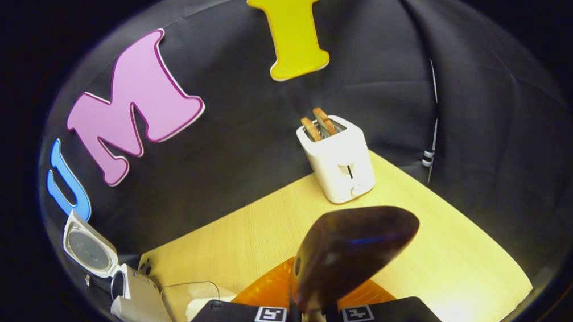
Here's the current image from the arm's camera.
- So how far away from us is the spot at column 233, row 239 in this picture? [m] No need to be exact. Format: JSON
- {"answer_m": 0.46}
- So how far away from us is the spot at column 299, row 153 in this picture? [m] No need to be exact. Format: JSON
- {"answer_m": 0.54}
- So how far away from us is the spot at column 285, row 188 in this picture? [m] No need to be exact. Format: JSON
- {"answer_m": 0.57}
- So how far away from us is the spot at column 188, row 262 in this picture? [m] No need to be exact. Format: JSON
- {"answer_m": 0.43}
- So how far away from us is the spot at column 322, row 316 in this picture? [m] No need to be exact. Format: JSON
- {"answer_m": 0.06}
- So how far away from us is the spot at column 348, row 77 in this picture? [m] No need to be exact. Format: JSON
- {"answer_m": 0.44}
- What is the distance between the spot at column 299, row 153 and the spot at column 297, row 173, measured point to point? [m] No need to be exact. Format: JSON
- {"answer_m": 0.08}
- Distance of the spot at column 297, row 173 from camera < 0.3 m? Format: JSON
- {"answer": false}
